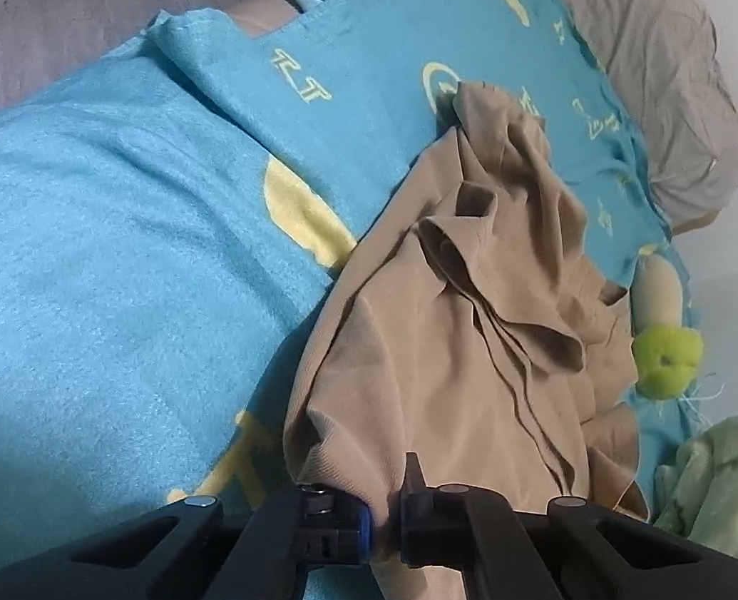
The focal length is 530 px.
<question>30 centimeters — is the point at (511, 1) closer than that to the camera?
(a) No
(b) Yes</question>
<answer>a</answer>
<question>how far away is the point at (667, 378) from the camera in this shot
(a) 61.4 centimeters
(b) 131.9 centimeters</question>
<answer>a</answer>
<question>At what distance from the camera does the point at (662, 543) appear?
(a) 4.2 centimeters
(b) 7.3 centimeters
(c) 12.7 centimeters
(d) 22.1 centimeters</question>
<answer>b</answer>
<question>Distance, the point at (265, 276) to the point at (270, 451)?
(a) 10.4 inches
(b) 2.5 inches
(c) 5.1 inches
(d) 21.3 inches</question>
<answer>b</answer>
